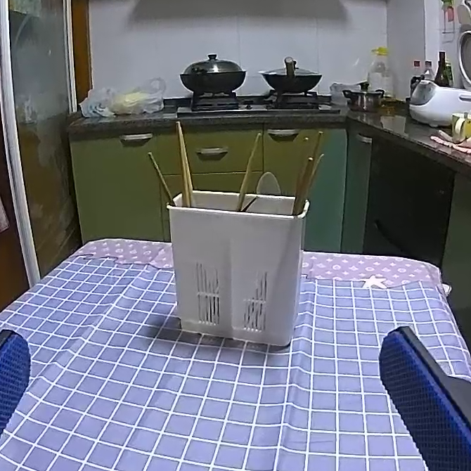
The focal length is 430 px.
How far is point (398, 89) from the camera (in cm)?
215.8
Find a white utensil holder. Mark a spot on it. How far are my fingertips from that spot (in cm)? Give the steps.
Where the fingertips would meet: pixel (202, 335), depth: about 12.9 cm
White utensil holder: pixel (236, 264), depth: about 44.9 cm
Forward = object depth - fingertip depth = 44.9 - 12.9 = 32.0 cm
Right of the fingertips: about 3.8 cm
Down from the fingertips: about 1.4 cm
Total distance = sqrt(forward^2 + right^2 + down^2) = sqrt(32.0^2 + 3.8^2 + 1.4^2) = 32.3 cm
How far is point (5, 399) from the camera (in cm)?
9.3
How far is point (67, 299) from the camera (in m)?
0.585
